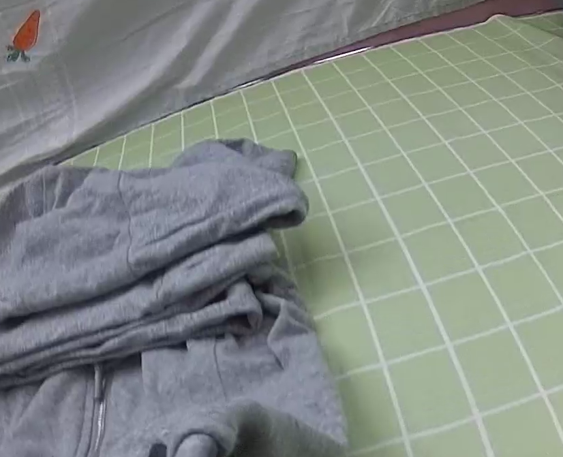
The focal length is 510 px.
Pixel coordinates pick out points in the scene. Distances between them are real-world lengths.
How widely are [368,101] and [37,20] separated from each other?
39.3 centimetres

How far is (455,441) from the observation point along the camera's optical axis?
22.0 centimetres

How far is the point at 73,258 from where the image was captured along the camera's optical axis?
345 mm

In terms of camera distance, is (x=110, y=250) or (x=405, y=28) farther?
(x=405, y=28)

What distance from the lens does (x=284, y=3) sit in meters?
0.571

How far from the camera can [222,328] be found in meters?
0.293

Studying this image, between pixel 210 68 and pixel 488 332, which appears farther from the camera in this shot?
pixel 210 68

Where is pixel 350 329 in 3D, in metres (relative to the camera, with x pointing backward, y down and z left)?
(-0.290, 0.058, -0.041)

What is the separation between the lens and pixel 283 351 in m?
0.269

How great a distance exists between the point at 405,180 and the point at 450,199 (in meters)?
0.042

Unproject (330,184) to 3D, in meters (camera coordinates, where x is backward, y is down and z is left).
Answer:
(-0.403, -0.035, -0.039)

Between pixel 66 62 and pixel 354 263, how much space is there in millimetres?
454

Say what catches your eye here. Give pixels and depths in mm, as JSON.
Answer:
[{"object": "zipper", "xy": [99, 408], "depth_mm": 282}]

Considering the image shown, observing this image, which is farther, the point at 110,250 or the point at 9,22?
the point at 9,22

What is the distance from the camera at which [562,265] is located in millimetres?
281

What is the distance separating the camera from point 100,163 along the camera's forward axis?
57.1 cm

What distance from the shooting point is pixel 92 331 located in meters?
0.300

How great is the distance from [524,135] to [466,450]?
0.277m
